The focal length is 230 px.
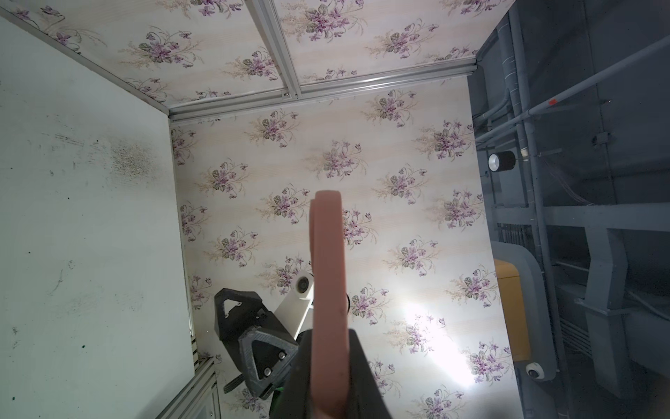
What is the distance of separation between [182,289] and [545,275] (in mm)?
2719

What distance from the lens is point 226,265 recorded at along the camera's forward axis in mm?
767

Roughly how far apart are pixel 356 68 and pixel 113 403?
90.1 cm

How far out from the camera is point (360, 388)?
0.063m

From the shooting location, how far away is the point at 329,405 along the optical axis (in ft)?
0.213

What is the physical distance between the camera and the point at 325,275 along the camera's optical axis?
79 millimetres

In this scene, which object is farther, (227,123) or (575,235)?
(575,235)

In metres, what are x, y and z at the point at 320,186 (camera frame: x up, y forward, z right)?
(0.062, 0.766, -0.031)

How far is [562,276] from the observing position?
2.054 m

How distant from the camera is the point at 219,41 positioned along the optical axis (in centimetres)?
53.8

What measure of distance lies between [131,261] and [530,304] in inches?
105.26

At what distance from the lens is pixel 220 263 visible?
30.19 inches

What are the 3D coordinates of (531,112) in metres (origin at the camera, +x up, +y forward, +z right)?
(0.733, 1.961, 1.685)

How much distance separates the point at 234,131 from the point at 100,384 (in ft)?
2.105

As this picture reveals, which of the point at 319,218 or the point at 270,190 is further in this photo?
the point at 270,190

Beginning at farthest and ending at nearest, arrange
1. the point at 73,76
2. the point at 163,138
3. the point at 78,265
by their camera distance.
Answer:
the point at 163,138
the point at 73,76
the point at 78,265

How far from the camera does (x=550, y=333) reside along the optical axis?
6.484ft
